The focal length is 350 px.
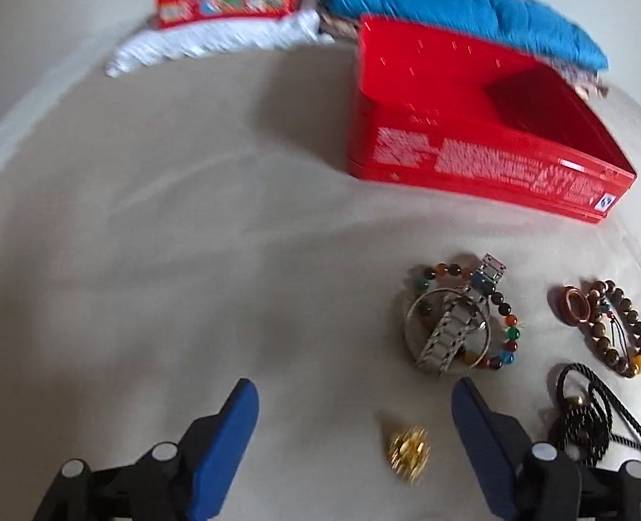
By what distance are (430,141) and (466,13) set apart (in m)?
0.346

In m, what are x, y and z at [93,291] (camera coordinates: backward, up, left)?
(-0.189, -0.016, 0.149)

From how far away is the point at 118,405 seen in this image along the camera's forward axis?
15.1 cm

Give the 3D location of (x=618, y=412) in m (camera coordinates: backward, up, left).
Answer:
(-0.146, -0.095, -0.196)

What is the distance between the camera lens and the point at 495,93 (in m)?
0.365

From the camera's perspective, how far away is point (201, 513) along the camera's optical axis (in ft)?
0.190

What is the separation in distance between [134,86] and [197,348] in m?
0.371

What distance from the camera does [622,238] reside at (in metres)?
0.236

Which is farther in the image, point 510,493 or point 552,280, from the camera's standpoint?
point 552,280

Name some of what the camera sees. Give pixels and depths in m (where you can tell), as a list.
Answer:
- gold brooch (408, 450): 0.141 m
- black cord necklace (584, 414)
- wooden bead bracelet (618, 324)
- metal watch band (458, 319)
- open red tin (467, 156): 0.217 m

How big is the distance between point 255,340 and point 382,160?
0.147 meters

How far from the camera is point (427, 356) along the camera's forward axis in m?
0.165

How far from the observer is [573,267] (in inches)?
8.33

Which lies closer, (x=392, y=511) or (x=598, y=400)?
(x=392, y=511)

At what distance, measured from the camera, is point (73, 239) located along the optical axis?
0.700 feet

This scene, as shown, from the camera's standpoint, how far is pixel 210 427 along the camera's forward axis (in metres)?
0.082

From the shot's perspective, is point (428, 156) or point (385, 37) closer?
point (428, 156)

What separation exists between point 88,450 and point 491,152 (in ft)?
1.024
